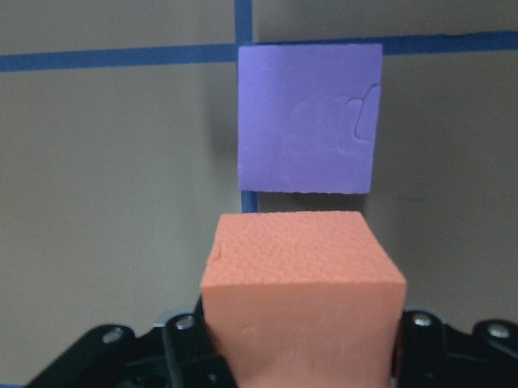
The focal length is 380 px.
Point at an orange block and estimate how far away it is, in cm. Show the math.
Position in the image: (303, 291)
Edges: (203, 299), (403, 299)
Span in pixels = 403 − 203 = 200 px
True span ≈ 5.7 cm
Distance from the camera = focal length × true span / span in pixels = 380 × 5.7 / 200 = 10.8 cm
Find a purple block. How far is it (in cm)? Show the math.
Position in the image: (310, 96)
Edges: (309, 44), (309, 191)
Span in pixels = 191 − 44 = 147 px
True span ≈ 6.0 cm
Distance from the camera = focal length × true span / span in pixels = 380 × 6.0 / 147 = 15.5 cm
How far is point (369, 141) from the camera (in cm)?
15.6
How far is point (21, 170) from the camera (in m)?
0.242
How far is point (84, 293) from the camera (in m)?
0.260
